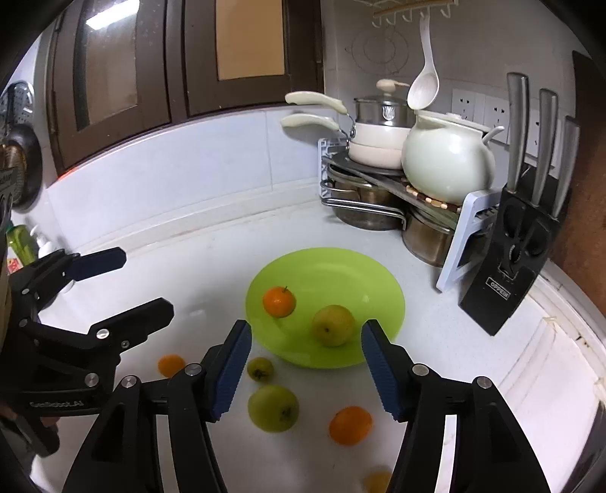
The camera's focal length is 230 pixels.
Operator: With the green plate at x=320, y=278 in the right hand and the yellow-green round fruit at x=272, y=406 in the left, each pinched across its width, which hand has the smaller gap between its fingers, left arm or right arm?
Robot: left arm
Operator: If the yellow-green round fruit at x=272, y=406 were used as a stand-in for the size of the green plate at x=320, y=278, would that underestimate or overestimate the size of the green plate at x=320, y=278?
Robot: underestimate
